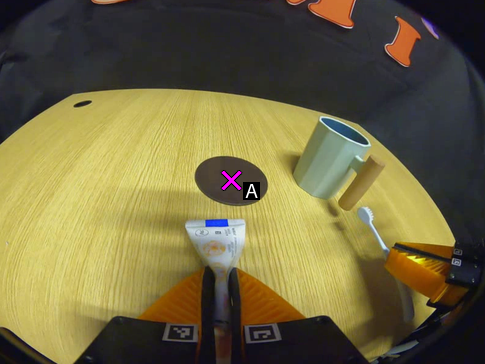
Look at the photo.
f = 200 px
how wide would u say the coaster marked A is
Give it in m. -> 0.089
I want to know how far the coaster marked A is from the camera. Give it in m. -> 0.231
